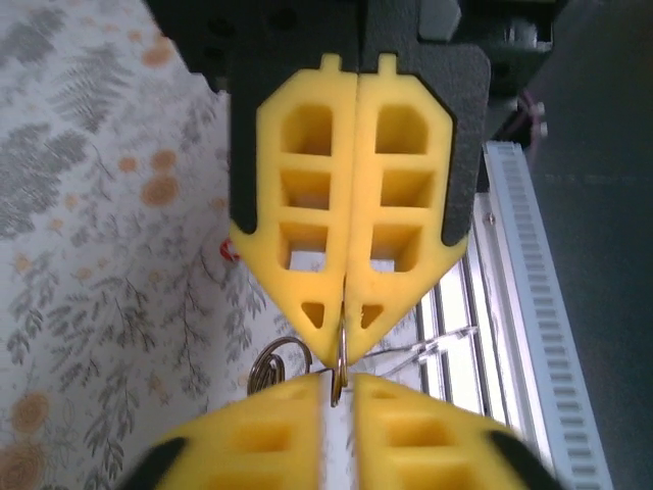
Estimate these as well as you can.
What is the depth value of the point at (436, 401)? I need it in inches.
3.0 in
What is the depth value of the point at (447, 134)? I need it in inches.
3.2 in
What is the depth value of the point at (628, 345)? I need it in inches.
13.1 in
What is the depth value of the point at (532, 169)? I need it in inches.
16.5 in
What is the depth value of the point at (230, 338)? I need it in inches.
13.4 in
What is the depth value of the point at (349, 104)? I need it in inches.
3.1 in
